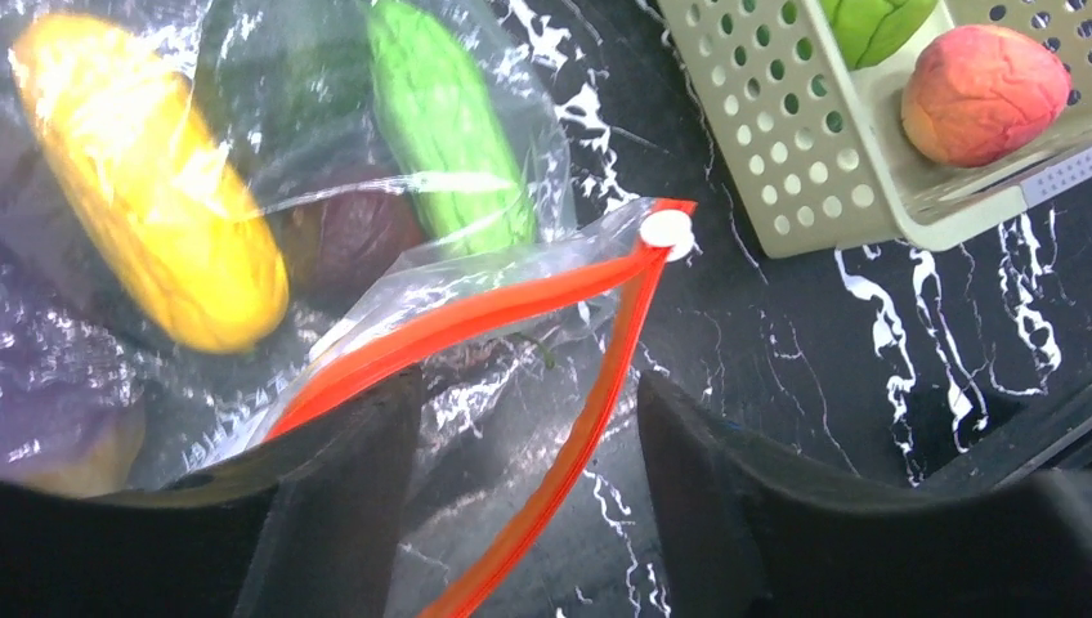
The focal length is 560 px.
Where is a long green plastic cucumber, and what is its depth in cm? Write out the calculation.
Pixel: (438, 119)
Edge pixels: (389, 144), (490, 103)
Size in the image = sqrt((490 - 389)^2 + (144 - 103)^2) = 109 px
True size: about 4.0 cm
Distance = focal length * true size / size in the image = 560 * 4.0 / 109 = 20.6 cm
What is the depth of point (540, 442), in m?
0.235
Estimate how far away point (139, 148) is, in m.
0.166
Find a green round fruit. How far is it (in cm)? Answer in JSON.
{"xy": [877, 28], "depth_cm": 25.0}
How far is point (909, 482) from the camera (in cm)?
28.7
